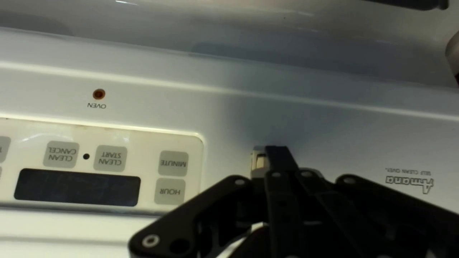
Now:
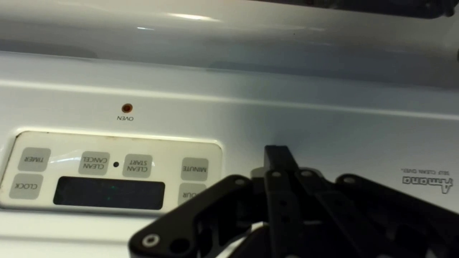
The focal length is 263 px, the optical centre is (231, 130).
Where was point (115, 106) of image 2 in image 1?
[86, 92]
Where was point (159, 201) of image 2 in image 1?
[134, 197]
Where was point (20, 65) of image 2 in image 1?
out of view
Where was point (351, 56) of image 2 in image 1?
[341, 45]
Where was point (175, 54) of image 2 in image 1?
[156, 33]
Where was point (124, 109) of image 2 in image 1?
[95, 96]
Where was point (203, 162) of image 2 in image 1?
[183, 156]
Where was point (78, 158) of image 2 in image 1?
[43, 148]
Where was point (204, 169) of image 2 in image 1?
[184, 163]
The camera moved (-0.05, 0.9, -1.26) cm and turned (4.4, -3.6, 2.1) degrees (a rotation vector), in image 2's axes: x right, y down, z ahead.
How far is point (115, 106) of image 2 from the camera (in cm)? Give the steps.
Match in image 1: (86, 92)
Lens distortion: small
Corrected for the turn = (86, 92) rotated by (-4.4, 3.6, -2.1) degrees = (107, 118)
Parallax in y = 118 - 106 = 12 px
Pixels from centre = 118 - 130 = -12 px
Depth = (focal length * move down - pixels from centre * move ahead) / parallax = (263 * 0.9 - (-12) * (-1.26)) / 12 = (236.7 - 15.12) / 12 = 221.58 / 12 = 18.5 cm
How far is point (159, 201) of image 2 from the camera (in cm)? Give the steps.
Match in image 1: (134, 197)
Lens distortion: small
Corrected for the turn = (134, 197) rotated by (-4.4, 3.6, -2.1) degrees = (153, 221)
Parallax in y = 221 - 201 = 20 px
Pixels from centre = 221 - 130 = 91 px
Depth = (focal length * move down - pixels from centre * move ahead) / parallax = (263 * 0.9 - 91 * (-1.26)) / 20 = (236.7 - (-114.66)) / 20 = 351.36 / 20 = 17.6 cm
